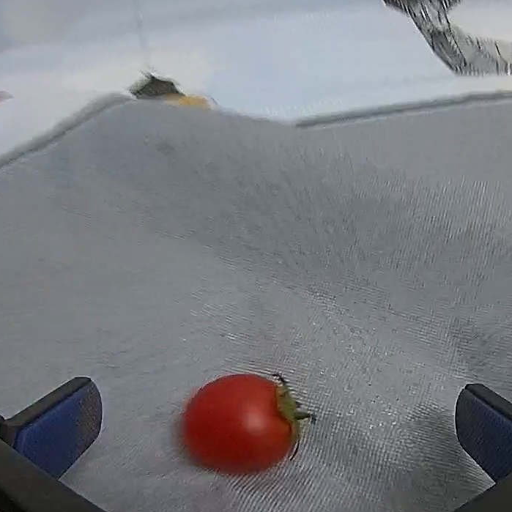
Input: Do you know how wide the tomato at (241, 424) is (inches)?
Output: 1.3 inches.
